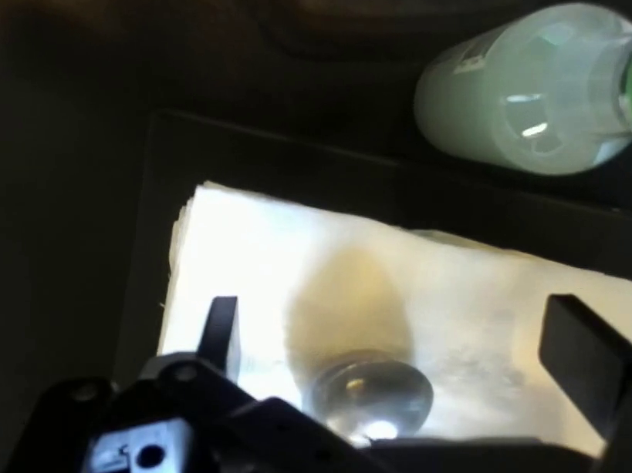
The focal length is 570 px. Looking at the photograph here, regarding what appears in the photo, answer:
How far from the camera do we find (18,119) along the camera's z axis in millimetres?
251

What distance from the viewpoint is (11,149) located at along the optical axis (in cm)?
25.4

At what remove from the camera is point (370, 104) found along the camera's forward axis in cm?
25.9

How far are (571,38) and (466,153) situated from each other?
6.9 cm

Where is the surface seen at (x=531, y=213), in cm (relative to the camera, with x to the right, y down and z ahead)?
(8.7, -0.9, 23.5)

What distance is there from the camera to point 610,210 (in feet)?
0.771

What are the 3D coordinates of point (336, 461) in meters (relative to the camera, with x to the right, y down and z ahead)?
(0.003, 0.033, 0.083)

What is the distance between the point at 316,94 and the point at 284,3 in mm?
41

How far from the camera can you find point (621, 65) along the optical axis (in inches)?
4.85

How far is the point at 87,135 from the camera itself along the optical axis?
0.255 meters

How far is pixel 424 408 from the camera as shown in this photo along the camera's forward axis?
17.6 cm

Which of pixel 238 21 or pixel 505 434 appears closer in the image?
pixel 505 434

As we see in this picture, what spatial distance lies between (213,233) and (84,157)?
0.119 m

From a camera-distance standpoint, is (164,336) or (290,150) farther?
(290,150)

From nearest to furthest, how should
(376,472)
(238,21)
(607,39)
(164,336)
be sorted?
(376,472)
(607,39)
(164,336)
(238,21)

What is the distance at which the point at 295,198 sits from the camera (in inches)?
9.03

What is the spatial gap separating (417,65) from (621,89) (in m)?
0.145

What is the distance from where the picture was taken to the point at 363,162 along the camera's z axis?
9.03 inches

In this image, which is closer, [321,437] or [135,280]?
[321,437]

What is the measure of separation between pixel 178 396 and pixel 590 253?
0.630 ft

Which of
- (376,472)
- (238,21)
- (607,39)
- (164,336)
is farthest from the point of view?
(238,21)

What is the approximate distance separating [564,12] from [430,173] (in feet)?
0.273

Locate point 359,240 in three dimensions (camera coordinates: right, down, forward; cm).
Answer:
(1.3, 0.1, 17.9)
